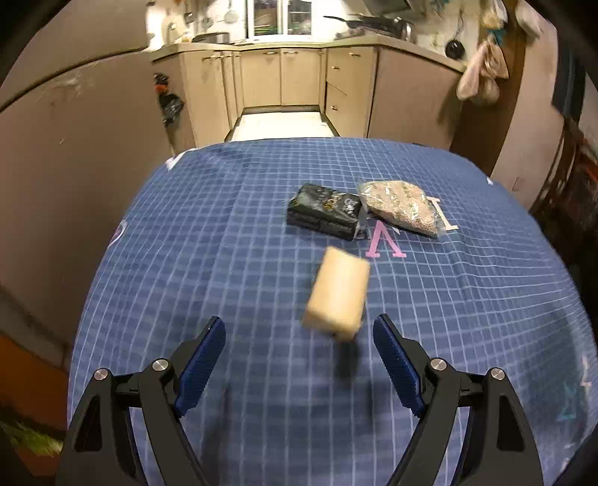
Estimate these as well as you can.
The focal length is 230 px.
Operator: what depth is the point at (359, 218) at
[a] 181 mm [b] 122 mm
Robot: a
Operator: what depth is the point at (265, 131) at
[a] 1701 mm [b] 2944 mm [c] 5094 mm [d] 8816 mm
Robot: a
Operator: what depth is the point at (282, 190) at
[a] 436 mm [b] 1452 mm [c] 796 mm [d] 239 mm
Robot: d
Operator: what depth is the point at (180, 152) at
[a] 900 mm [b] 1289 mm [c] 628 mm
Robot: a
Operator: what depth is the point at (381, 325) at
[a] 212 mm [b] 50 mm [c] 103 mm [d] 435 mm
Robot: c
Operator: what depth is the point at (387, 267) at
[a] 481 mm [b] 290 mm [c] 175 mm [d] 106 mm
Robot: c
